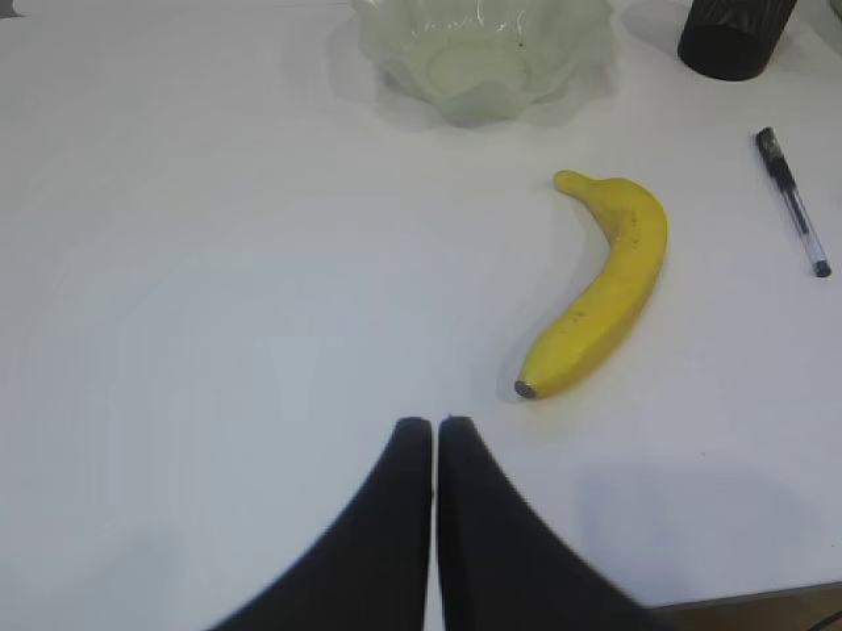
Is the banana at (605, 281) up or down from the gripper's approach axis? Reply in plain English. To aim directly at the banana at (605, 281), the end effector must shift, in its own frame, down.
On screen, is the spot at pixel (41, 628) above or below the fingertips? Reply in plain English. In the picture, the spot at pixel (41, 628) is below the fingertips.
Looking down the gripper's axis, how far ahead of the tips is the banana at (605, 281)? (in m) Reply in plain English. Ignoring sideways offset, the banana at (605, 281) is ahead of the fingertips along the gripper's axis by 0.265 metres.
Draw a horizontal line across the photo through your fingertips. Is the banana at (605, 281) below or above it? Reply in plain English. The banana at (605, 281) appears above the fingertips in the photo.
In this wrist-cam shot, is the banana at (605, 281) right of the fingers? yes
